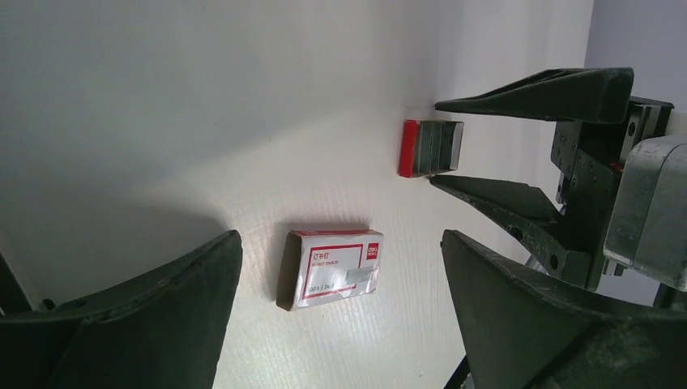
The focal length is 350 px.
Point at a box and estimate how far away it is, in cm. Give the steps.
Location: (330, 262)
Opposite edges: (329, 230), (330, 301)
Apparent span = √((330 − 329)² + (301 − 230)²) = 71 px
True span ≈ 4.0 cm
Depth = focal length × true span / apparent span = 350 × 4.0 / 71 = 19.7 cm
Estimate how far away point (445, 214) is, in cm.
30.3
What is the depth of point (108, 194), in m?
0.114
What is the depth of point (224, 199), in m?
0.145
